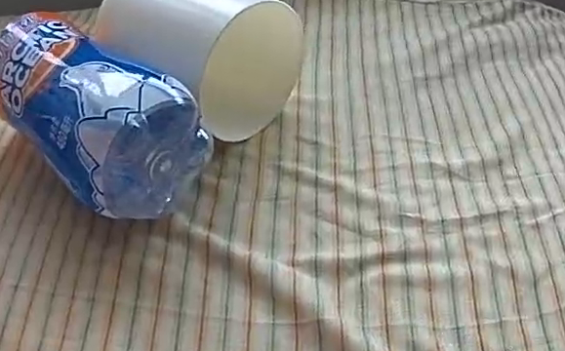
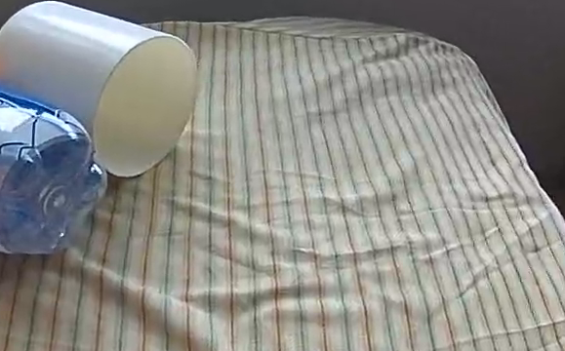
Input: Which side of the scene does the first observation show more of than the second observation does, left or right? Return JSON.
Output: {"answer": "left"}
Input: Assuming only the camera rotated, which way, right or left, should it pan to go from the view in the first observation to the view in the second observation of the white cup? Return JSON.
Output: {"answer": "right"}
